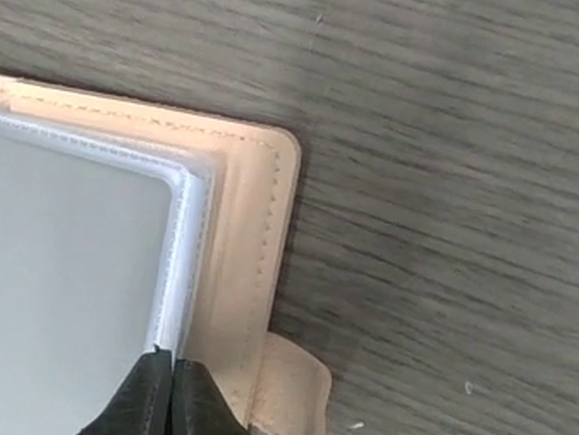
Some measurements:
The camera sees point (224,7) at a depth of 13.6 cm.
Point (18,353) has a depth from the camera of 16.1 cm.
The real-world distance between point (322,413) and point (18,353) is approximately 7.0 cm.
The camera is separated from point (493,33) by 12.8 cm.
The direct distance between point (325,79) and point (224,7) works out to 2.2 cm.
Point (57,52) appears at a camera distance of 14.6 cm.
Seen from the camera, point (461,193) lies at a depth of 13.5 cm.
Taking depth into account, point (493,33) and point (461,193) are 2.6 cm apart.
